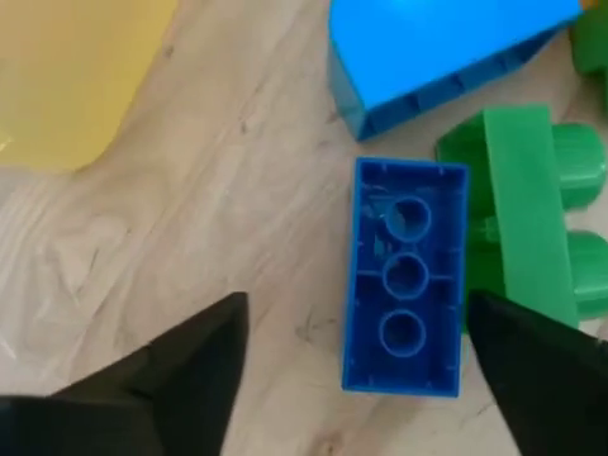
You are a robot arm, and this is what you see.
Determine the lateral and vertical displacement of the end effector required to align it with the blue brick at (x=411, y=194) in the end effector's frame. Right: 0.6 inches; up: 1.0 inches
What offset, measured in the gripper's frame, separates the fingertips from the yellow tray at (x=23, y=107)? Left: 3.0 inches; up: 2.0 inches; back: 0.1 inches
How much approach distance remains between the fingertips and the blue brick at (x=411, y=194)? About 0.6 inches
